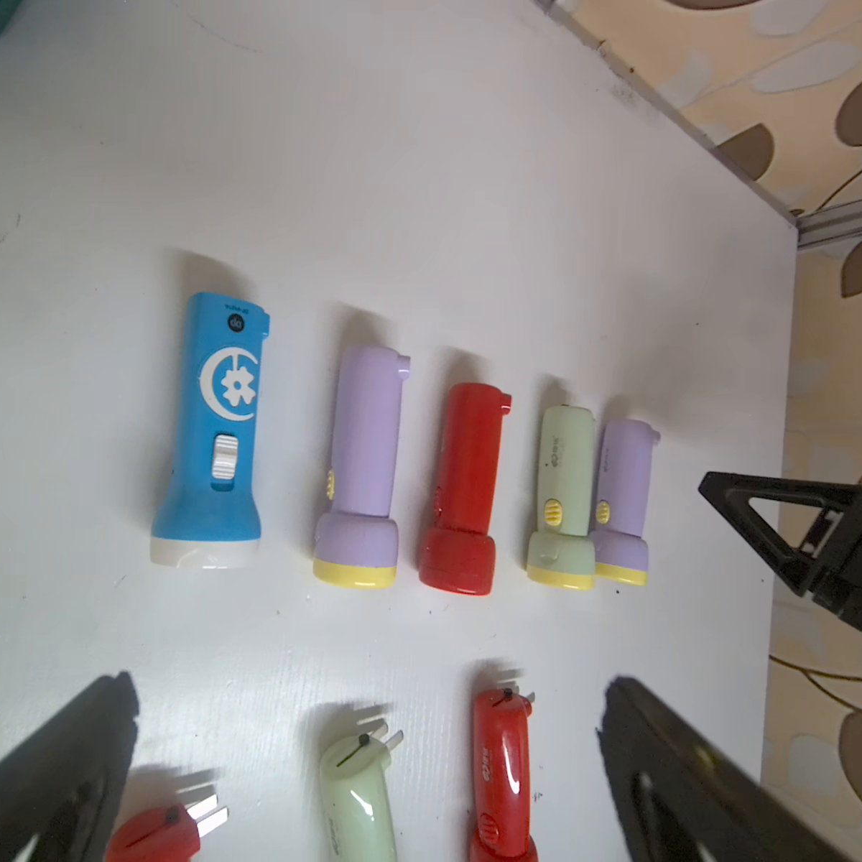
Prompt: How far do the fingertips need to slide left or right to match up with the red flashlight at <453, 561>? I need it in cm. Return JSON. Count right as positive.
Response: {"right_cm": 5.0}

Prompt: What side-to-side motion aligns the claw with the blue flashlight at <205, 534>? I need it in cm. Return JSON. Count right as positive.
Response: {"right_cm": -6.9}

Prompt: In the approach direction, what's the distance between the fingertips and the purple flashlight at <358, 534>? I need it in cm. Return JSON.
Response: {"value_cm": 13.6}

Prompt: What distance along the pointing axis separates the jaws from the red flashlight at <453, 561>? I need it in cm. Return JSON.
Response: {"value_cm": 15.9}

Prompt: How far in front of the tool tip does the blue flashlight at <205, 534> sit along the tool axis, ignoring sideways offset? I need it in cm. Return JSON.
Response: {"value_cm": 10.0}

